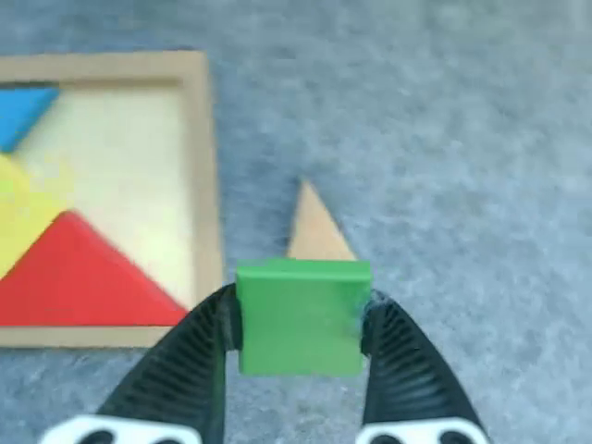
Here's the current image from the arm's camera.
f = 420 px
- the tray near [204, 167] depth: 170 mm.
- closer one (the green square near [301, 325], pixel [369, 31]): The green square near [301, 325].
- real distance the tray near [204, 167] to the green square near [301, 325]: 84 mm.
- the tan triangle near [315, 237] z distance from camera: 171 mm.
- further back: pixel [313, 282] or pixel [504, 385]: Pixel [504, 385].
- direct distance pixel [541, 274]–the tan triangle near [315, 237]: 100 mm.
- pixel [541, 274] depth beyond pixel [366, 293]: 67 mm.
- viewer distance to pixel [553, 178]: 176 mm.
